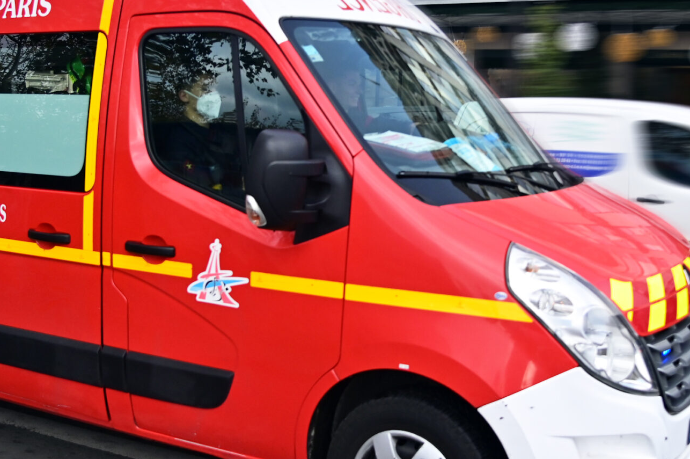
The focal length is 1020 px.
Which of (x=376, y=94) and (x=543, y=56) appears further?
(x=543, y=56)

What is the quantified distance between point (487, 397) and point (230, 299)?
1.14 meters

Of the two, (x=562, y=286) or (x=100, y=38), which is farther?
(x=100, y=38)

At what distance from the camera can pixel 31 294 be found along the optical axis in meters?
4.68

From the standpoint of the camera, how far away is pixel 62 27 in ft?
15.0

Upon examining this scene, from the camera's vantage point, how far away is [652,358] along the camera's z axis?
3534 millimetres

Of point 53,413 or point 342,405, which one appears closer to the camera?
point 342,405

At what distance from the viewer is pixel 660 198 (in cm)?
837

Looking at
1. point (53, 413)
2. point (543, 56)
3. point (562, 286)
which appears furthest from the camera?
point (543, 56)

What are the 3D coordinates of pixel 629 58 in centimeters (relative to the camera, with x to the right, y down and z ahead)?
(696, -419, 2478)

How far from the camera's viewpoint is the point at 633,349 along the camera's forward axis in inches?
136

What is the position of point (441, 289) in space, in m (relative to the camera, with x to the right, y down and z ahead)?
(0.33, 0.21, 3.50)

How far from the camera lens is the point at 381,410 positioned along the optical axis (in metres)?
3.64

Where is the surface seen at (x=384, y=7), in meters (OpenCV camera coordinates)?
(0.18, -1.01, 4.60)

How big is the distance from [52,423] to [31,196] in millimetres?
1485

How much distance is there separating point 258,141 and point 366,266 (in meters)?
0.59

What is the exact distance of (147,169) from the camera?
13.9 ft

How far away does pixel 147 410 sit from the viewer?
14.3 feet

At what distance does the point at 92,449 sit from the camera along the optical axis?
5069mm

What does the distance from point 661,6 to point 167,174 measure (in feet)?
71.7

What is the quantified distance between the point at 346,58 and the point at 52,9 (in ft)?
4.83

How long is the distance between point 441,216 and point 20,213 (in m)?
2.11

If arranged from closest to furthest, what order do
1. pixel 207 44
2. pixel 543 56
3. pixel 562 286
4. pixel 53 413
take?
pixel 562 286, pixel 207 44, pixel 53 413, pixel 543 56
